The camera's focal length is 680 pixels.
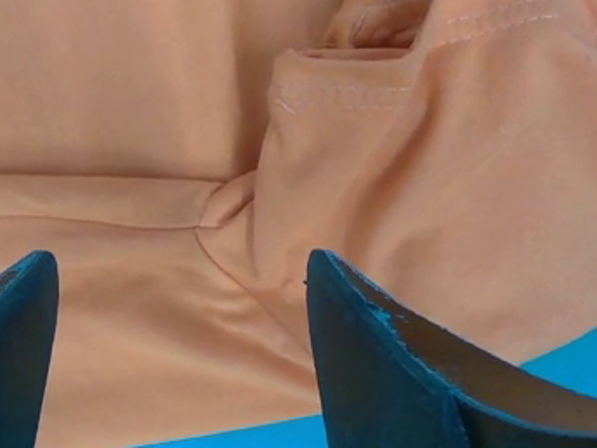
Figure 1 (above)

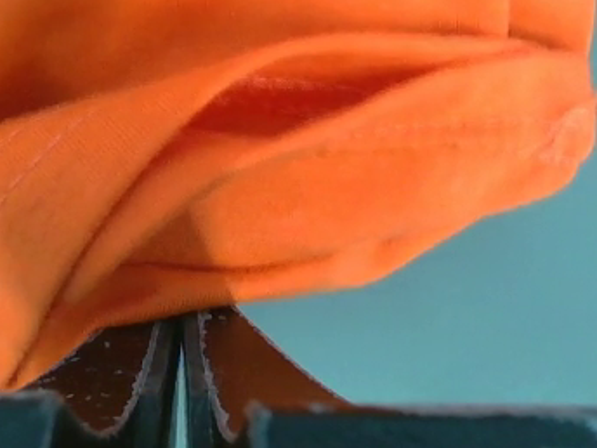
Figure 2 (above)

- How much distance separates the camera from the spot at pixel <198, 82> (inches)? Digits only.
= 4.7
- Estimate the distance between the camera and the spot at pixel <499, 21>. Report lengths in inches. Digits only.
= 5.2
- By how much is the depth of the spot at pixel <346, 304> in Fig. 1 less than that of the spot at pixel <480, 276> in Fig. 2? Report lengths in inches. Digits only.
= 2.1
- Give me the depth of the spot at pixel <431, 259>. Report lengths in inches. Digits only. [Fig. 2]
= 6.4
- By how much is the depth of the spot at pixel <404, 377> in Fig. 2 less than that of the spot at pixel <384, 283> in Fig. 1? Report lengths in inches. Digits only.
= 2.3
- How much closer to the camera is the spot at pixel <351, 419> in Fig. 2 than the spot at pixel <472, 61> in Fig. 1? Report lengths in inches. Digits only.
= 6.9
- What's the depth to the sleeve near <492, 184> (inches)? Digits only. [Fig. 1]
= 8.7
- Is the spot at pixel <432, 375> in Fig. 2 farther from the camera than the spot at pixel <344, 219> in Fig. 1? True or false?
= False.
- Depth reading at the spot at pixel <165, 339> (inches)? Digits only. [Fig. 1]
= 9.5
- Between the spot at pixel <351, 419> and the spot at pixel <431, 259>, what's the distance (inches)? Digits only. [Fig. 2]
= 5.2
